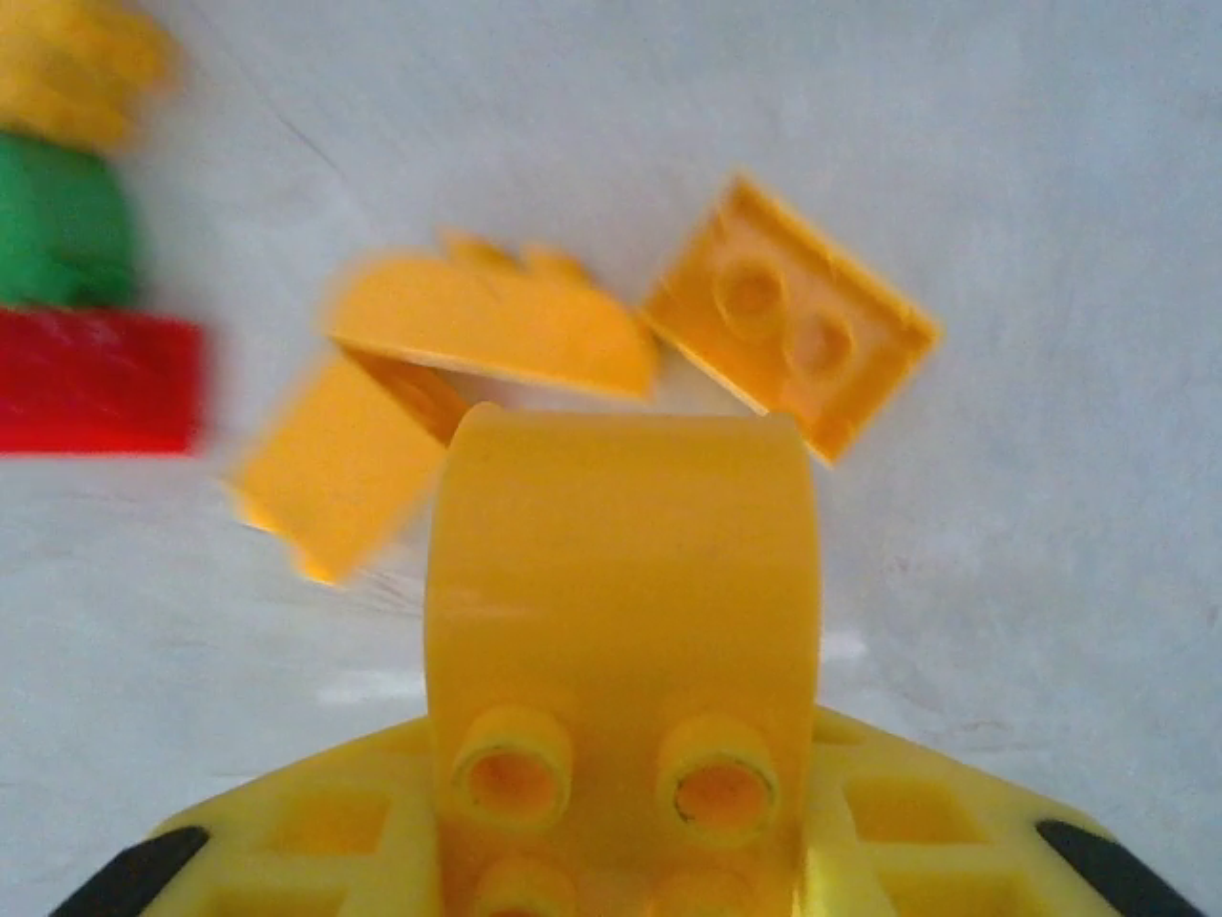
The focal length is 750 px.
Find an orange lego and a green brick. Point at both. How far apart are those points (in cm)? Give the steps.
Orange lego: at (760, 304), depth: about 13.8 cm
Green brick: at (65, 214), depth: about 15.4 cm
Difference in the image plane: about 14.2 cm
Depth difference = 15.4 - 13.8 = 1.6 cm
Total distance = sqrt(difference in the image plane^2 + depth difference^2) = sqrt(14.2^2 + 1.6^2) = 14.3 cm
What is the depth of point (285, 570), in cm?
18.6
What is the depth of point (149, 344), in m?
0.167
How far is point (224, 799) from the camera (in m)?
0.067
